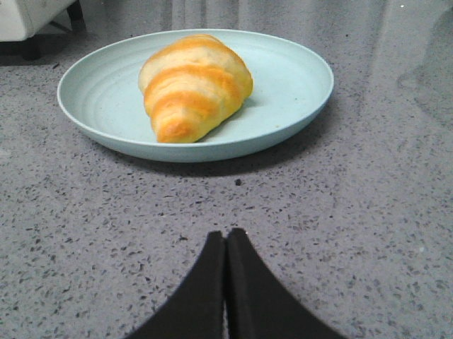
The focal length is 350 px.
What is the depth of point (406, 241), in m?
0.170
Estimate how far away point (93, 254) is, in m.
0.166
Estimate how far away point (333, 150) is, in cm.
22.9
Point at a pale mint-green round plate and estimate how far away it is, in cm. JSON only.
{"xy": [100, 95], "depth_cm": 28.2}
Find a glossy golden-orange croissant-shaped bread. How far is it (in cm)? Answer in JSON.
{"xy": [195, 81], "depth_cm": 22.7}
